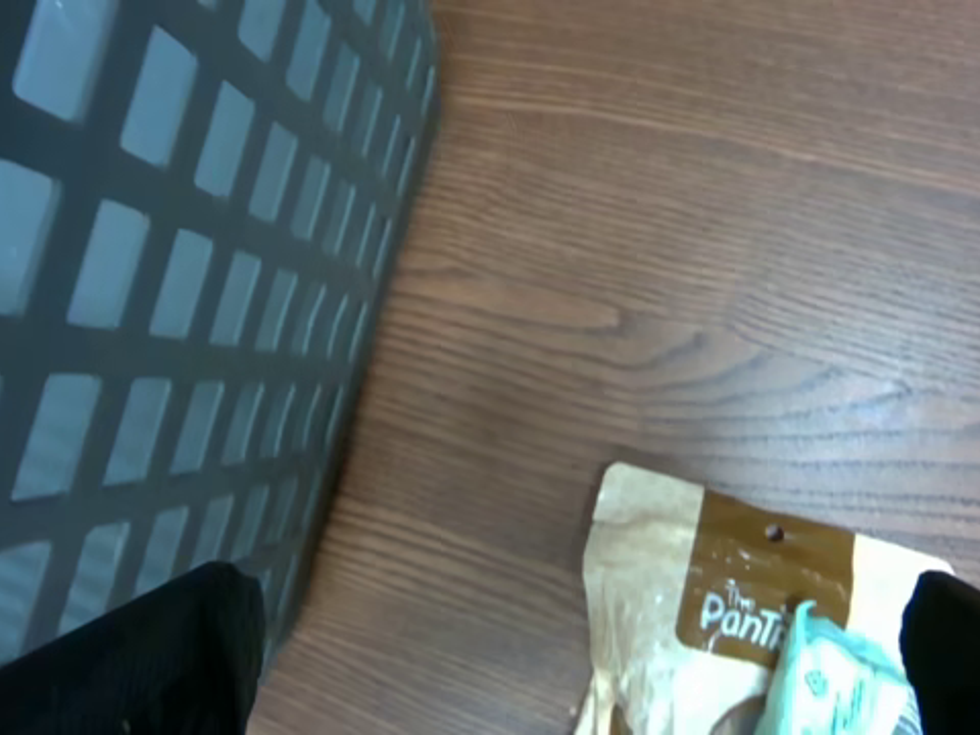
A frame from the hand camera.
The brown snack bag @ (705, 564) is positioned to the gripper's right.
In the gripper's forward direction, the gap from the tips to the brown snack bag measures 14 centimeters.
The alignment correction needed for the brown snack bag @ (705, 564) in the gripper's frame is 6 centimeters right and 12 centimeters down.
